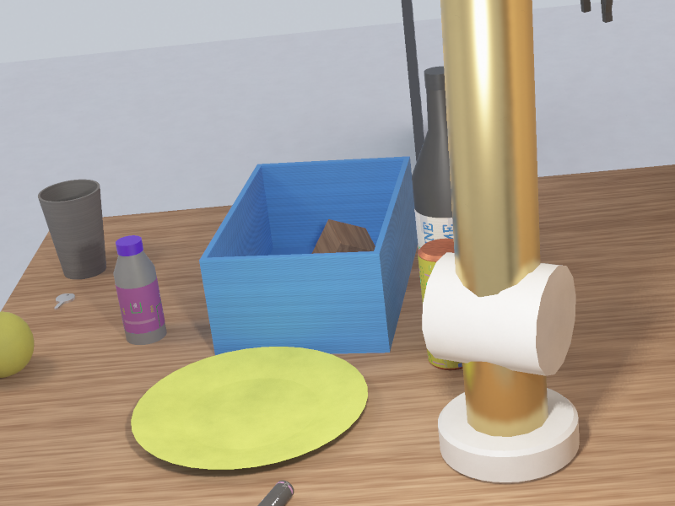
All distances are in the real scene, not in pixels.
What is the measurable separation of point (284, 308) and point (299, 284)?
0.034 metres

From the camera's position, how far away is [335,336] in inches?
57.82

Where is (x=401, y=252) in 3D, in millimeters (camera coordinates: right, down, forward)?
(76, -1, 1580)

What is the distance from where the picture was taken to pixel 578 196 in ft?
5.960

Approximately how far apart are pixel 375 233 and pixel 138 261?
351mm

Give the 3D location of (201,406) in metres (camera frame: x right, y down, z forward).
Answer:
(-0.143, 0.161, 1.396)

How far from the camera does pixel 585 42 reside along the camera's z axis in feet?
17.428

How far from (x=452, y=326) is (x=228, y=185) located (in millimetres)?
3123

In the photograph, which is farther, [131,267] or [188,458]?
[131,267]

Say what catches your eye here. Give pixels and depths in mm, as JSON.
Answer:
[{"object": "bottle", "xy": [138, 293], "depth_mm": 1525}, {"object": "cup", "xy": [76, 226], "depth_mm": 1711}]

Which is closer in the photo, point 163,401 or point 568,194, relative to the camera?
point 163,401

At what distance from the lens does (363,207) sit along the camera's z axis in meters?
1.720

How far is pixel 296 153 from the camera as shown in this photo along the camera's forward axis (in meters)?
4.476

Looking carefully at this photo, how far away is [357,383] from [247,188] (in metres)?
0.365

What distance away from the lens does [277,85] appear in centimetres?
524.4

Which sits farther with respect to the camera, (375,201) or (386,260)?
(375,201)

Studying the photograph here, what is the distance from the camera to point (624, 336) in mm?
1439

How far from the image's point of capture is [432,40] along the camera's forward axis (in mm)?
5610
